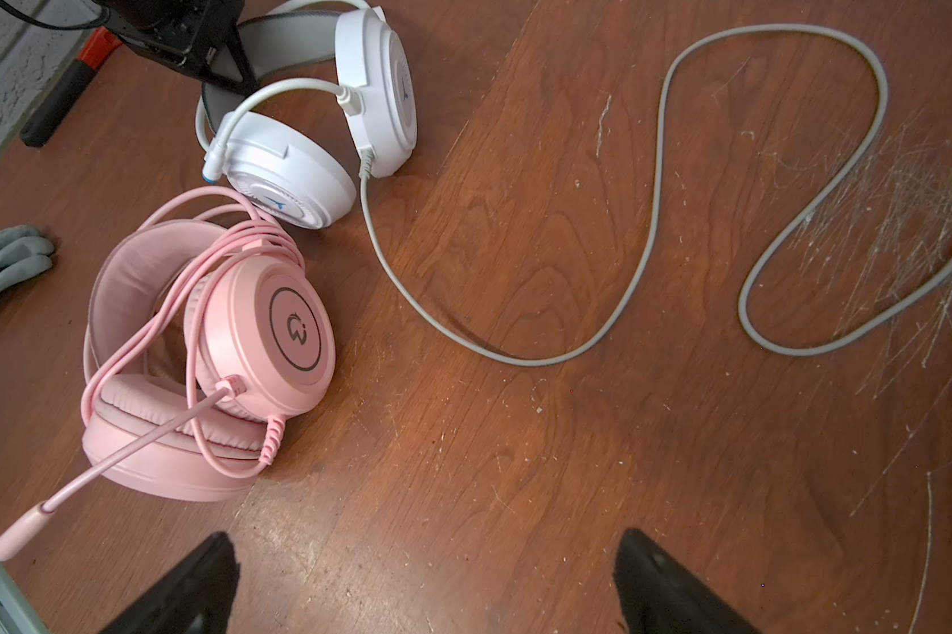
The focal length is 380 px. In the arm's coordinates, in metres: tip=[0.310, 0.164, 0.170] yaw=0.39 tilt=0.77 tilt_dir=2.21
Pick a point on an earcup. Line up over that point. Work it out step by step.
Earcup: pixel (280, 169)
Spot straight below the gripper: (476, 487)
Gap right in the picture ≈ -0.110 m
Gap up in the picture ≈ 0.182 m
Picture right, in the arm's axes = (cos(yaw), sin(yaw)) = (cos(0.39), sin(0.39)) = (0.925, 0.380)
Picture up, in the arm's axes = (-sin(yaw), cos(yaw)) = (-0.380, 0.925)
Move = gap right × picture right + gap up × picture up = -0.110 × (0.925, 0.380) + 0.182 × (-0.380, 0.925) = (-0.171, 0.127) m
Goal = tip + move = (0.310, 0.164) + (-0.171, 0.127) = (0.139, 0.291) m
Length of the move = √((-0.171)² + 0.127²) = 0.213 m
Lined up before the move (within 0.02 m)? 0.213 ≥ 0.02, so no
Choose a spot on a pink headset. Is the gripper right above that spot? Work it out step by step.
Pink headset: pixel (196, 447)
Spot straight below the gripper: (476, 487)
Gap right in the picture ≈ -0.142 m
Gap up in the picture ≈ 0.024 m
Picture right, in the arm's axes = (cos(yaw), sin(yaw)) = (cos(0.39), sin(0.39)) = (0.925, 0.380)
Picture up, in the arm's axes = (-sin(yaw), cos(yaw)) = (-0.380, 0.925)
Move = gap right × picture right + gap up × picture up = -0.142 × (0.925, 0.380) + 0.024 × (-0.380, 0.925) = (-0.140, -0.032) m
Goal = tip + move = (0.310, 0.164) + (-0.140, -0.032) = (0.170, 0.132) m
Length of the move = √((-0.140)² + (-0.032)²) = 0.144 m
Lined up (within 0.02 m)? 0.144 ≥ 0.02, so no
